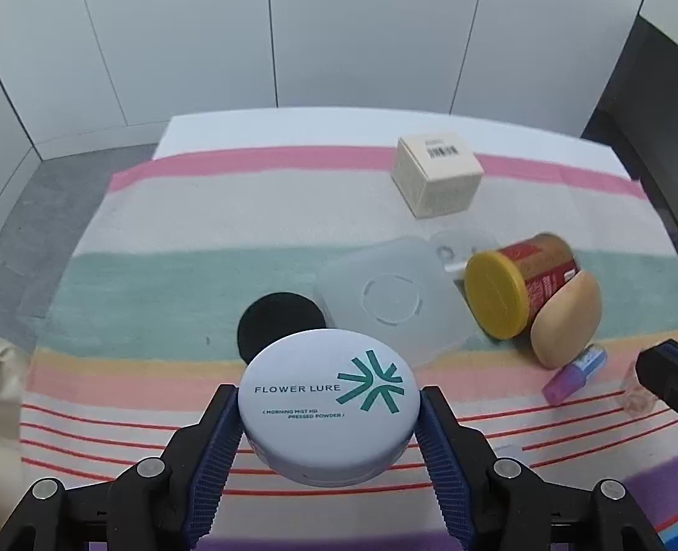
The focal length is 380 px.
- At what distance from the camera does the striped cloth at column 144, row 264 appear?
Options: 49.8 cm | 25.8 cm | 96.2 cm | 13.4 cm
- 25.8 cm
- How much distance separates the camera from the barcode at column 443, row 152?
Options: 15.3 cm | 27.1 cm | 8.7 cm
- 27.1 cm
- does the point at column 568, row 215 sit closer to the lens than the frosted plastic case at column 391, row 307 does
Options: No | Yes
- No
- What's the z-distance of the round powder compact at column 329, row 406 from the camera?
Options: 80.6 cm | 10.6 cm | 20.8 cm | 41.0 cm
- 10.6 cm
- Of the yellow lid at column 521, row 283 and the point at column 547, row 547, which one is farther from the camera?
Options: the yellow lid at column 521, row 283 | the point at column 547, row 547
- the yellow lid at column 521, row 283
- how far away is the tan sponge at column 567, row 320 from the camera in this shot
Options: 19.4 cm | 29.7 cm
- 19.4 cm
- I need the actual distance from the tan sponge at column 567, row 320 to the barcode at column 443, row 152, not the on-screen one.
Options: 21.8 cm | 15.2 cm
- 15.2 cm
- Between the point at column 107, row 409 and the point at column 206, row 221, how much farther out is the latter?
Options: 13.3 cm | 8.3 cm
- 8.3 cm
